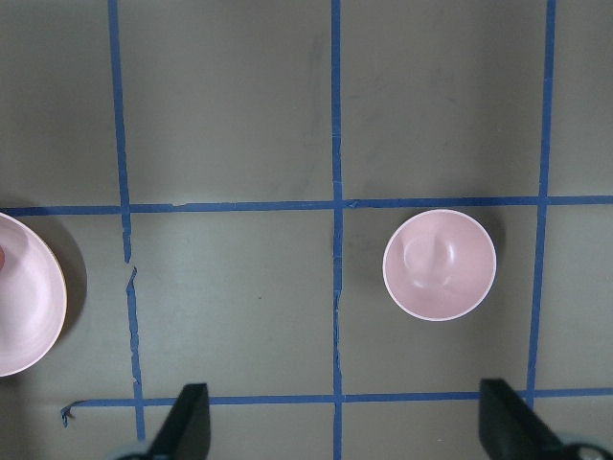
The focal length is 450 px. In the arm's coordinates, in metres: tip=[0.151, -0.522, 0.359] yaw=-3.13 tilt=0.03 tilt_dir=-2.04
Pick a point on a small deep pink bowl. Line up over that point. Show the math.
Small deep pink bowl: pixel (438, 264)
Spot straight below the gripper: (317, 257)
Offset right in the picture: about 0.142 m
Offset up in the picture: about -0.013 m
Picture right, in the arm's axes = (cos(yaw), sin(yaw)) = (cos(-3.13), sin(-3.13)) = (-1.000, -0.012)
Picture up, in the arm's axes = (-sin(yaw), cos(yaw)) = (0.012, -1.000)
Move = offset right * picture right + offset up * picture up = 0.142 * (-1.000, -0.012) + (-0.013) * (0.012, -1.000) = (-0.142, 0.011) m
Target = tip + move = (0.151, -0.522) + (-0.142, 0.011) = (0.009, -0.511) m
Distance to move = sqrt((-0.142)^2 + 0.011^2) = 0.142 m
Lined up before moving (within 0.02 m)? 0.142 >= 0.02, so no
